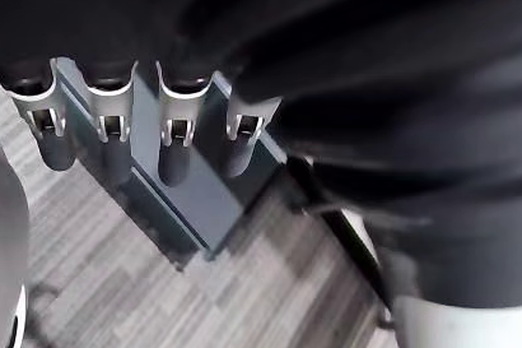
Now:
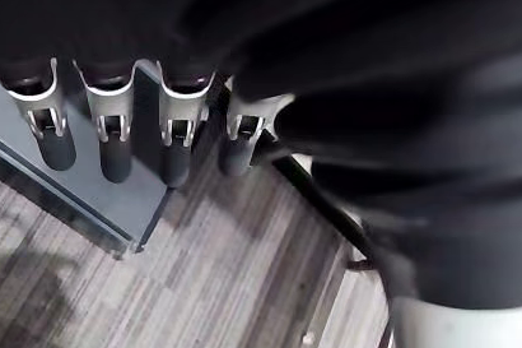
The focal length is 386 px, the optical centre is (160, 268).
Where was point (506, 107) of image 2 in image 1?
on the gripper
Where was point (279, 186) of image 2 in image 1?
[325, 238]
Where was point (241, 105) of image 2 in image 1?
on the gripper
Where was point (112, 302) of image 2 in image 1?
[168, 308]
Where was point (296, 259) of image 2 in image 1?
[332, 306]
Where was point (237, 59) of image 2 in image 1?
on the gripper
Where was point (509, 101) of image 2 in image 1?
on the gripper
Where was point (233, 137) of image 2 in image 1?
on the gripper
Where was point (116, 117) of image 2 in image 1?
on the gripper
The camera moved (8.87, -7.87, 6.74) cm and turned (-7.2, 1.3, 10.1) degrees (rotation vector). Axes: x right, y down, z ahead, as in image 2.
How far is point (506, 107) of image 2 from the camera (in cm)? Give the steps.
In image 1: it moves with the camera, so can't triangulate
Depth by eye ≈ 5.1 cm
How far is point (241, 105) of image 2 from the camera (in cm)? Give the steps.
In image 1: it moves with the camera, so can't triangulate
Depth by eye ≈ 12.0 cm
